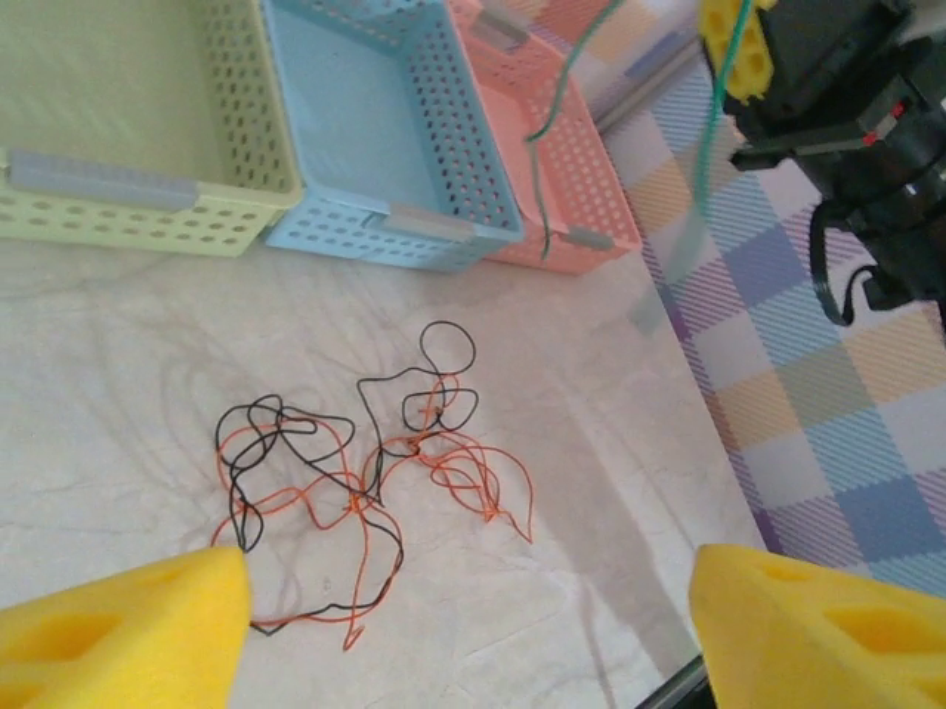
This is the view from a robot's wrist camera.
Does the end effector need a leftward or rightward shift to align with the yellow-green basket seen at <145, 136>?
left
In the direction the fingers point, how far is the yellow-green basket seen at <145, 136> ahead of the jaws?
13.6in
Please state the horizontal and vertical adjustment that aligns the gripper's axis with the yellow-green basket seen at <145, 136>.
left by 8.5in, up by 1.4in
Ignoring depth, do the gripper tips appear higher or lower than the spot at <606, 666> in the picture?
higher
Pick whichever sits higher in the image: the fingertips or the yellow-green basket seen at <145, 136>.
the yellow-green basket seen at <145, 136>
